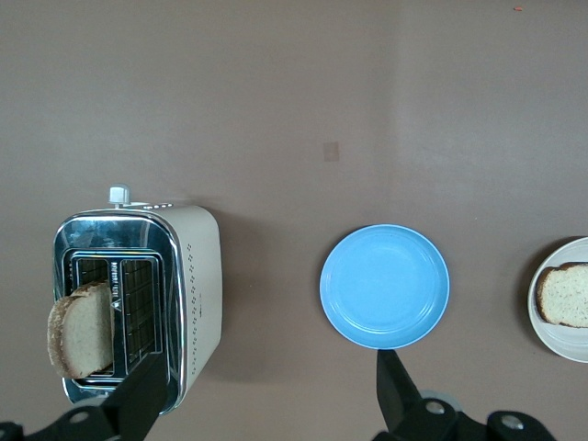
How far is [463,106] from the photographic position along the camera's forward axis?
538mm

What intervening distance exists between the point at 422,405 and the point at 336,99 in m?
0.505

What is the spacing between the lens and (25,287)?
1.975ft

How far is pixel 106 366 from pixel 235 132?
1.203 ft

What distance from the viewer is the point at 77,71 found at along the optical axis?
1.840 ft

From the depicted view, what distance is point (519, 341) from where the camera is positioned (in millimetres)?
569

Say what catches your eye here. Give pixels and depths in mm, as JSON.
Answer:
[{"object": "beige plate", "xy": [566, 344], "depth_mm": 549}, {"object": "blue plate", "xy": [385, 286], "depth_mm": 564}, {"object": "toast", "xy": [81, 332], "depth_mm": 388}, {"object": "toaster", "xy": [138, 303], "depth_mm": 442}]

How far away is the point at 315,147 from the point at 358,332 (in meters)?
0.301

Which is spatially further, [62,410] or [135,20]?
[62,410]

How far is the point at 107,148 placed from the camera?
22.50 inches

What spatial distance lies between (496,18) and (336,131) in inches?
11.28

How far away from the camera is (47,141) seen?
1.886 feet

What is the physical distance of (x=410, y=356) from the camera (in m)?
0.580

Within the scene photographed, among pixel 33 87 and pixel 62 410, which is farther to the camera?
pixel 62 410

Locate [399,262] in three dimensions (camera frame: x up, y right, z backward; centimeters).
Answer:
(-5.9, 16.0, -55.8)

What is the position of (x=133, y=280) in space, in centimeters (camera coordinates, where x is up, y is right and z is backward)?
(-6.8, -19.9, -43.1)

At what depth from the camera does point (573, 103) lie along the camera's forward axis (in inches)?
20.86
